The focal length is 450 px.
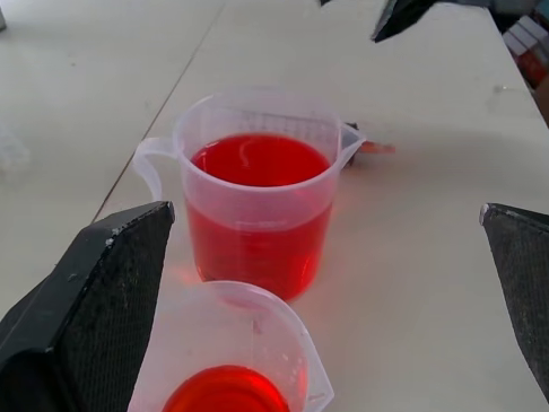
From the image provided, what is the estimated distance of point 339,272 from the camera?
30.4 cm

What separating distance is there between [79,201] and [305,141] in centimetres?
17.8

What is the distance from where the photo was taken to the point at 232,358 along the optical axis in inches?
8.92

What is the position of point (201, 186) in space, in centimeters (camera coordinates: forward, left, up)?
(22.2, 3.6, 1.0)

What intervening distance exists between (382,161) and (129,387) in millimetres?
335

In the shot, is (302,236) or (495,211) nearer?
(495,211)

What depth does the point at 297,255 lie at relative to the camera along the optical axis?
0.259m

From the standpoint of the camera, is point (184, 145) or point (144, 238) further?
point (184, 145)

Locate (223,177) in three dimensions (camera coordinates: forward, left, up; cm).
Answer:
(27.6, 3.2, 1.8)

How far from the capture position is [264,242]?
0.240 meters

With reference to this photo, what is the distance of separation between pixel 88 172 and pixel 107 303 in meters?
0.315

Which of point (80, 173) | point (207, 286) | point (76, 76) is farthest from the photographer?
point (76, 76)

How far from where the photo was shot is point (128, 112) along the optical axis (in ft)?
1.366

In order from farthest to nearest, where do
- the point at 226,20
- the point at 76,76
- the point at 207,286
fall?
the point at 226,20, the point at 76,76, the point at 207,286

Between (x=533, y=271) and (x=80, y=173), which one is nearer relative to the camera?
(x=533, y=271)

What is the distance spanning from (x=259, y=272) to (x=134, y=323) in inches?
7.09

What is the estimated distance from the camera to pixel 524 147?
417mm

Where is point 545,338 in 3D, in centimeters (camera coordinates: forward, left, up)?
(7.8, -4.8, -2.3)

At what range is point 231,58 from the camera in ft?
1.643

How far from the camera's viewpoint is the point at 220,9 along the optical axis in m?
0.594

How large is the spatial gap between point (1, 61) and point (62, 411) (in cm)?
51.3

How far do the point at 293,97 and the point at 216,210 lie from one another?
0.296 ft

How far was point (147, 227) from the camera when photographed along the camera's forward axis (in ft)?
0.282
